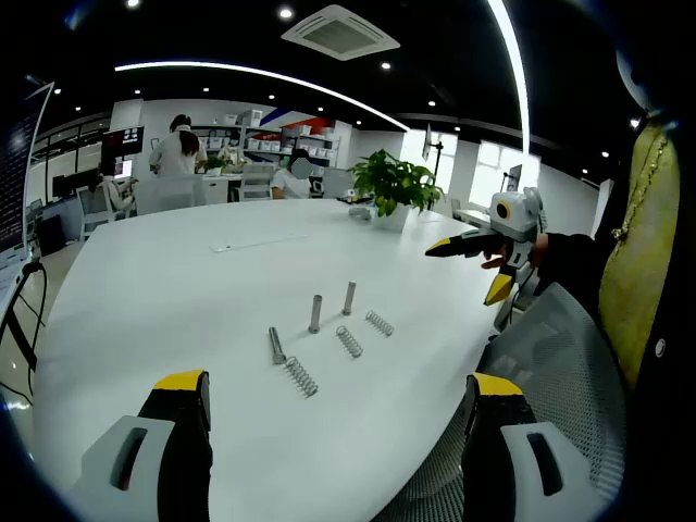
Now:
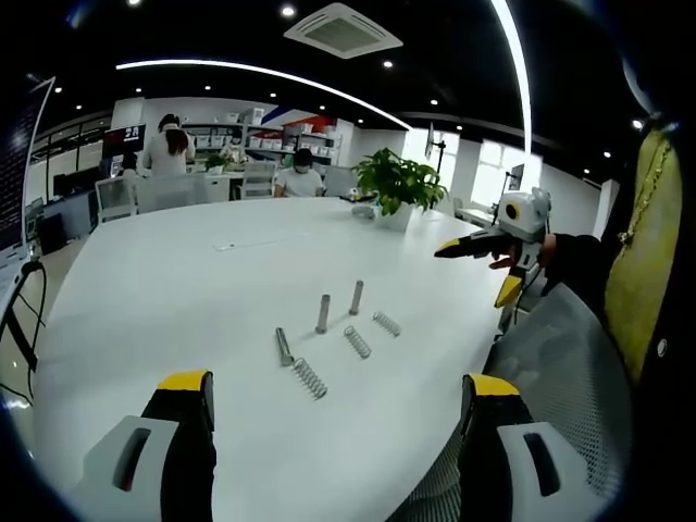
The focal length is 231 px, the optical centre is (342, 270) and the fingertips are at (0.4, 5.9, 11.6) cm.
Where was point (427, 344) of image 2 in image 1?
[420, 343]
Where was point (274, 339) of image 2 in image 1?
[267, 339]
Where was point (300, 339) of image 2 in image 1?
[292, 338]
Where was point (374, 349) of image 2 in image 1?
[366, 348]
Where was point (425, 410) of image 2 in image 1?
[416, 409]
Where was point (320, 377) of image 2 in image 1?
[311, 376]
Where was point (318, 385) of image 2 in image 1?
[308, 383]
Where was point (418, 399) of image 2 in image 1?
[409, 398]
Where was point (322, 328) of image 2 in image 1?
[314, 328]
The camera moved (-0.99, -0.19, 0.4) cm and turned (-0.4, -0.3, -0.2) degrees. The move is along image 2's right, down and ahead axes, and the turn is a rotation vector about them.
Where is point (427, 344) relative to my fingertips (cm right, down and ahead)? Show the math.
In image 1: (420, 343)
Lens distortion: small
With the camera's turn undone = (420, 343) rotated by (0.4, 0.3, 0.2) degrees = (421, 342)
Disparity in x = 421 − 427 = -6 px, too small to triangulate
Depth by eye ≈ 32.6 cm
Right of the camera ≈ 13.2 cm
Down from the camera ≈ 11.4 cm
From the fingertips = (right, down, depth) − fingertips = (13.2, 11.4, 32.6) − (0.4, 5.9, 11.6) = (12.8, 5.5, 21.0) cm
Would closing now pinch that exact spot? no
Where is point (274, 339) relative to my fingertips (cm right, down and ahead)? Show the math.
In image 1: (267, 339)
Lens distortion: small
With the camera's turn undone = (267, 339) rotated by (0.4, 0.3, 0.2) degrees = (268, 337)
Disparity in x = 268 − 274 = -6 px, too small to triangulate
Depth by eye ≈ 29.0 cm
Right of the camera ≈ -9.1 cm
Down from the camera ≈ 9.3 cm
From the fingertips = (right, down, depth) − fingertips = (-9.1, 9.3, 29.0) − (0.4, 5.9, 11.6) = (-9.5, 3.4, 17.4) cm
Would closing now pinch that exact spot? no
